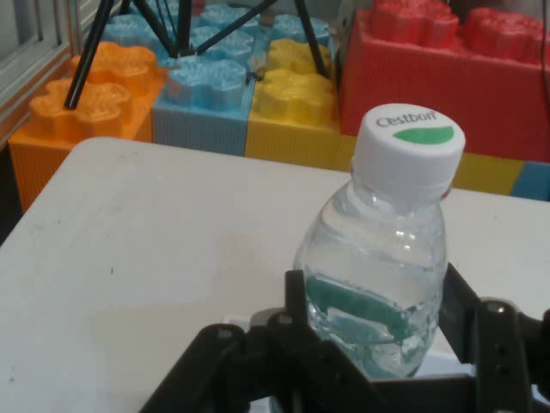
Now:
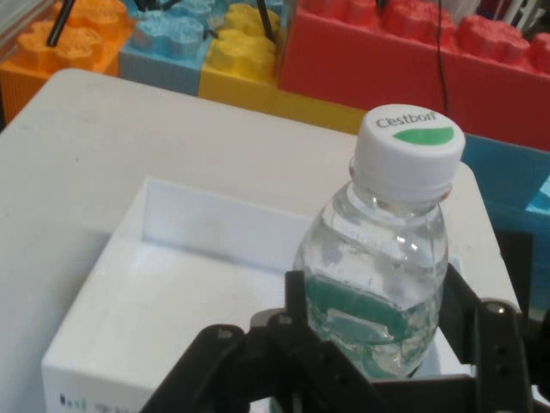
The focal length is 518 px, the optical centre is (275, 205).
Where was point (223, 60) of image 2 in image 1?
[273, 106]
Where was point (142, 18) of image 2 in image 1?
[174, 66]
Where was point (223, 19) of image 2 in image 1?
[264, 59]
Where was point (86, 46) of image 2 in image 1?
[112, 104]
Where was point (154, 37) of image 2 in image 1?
[191, 87]
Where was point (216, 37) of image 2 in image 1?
[261, 80]
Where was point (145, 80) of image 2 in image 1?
[183, 138]
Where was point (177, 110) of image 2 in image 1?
[236, 178]
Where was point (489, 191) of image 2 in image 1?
out of view
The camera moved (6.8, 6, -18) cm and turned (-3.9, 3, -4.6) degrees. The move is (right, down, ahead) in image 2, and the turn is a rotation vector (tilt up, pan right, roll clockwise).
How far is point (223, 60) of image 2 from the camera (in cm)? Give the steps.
Same point in image 1: (273, 106)
Lens distortion: small
Without the rotation = (273, 106) rotated by (3.9, -3, 4.6) degrees = (255, 68)
Disparity in x = 255 - 223 = 32 px
Pixels from centre = 255 - 275 = -20 px
Depth = (focal length * move right - pixels from centre * move ahead) / disparity = (518 * 6.8 - (-20) * (-18)) / 32 = (3522.4 - 360) / 32 = 3162.4 / 32 = 98.8 cm
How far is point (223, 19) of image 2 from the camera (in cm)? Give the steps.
Same point in image 1: (264, 59)
Lens distortion: small
Without the rotation = (264, 59) rotated by (3.9, -3, 4.6) degrees = (250, 18)
Disparity in x = 250 - 223 = 27 px
Pixels from centre = 250 - 275 = -25 px
Depth = (focal length * move right - pixels from centre * move ahead) / disparity = (518 * 6.8 - (-25) * (-18)) / 27 = (3522.4 - 450) / 27 = 3072.4 / 27 = 113.8 cm
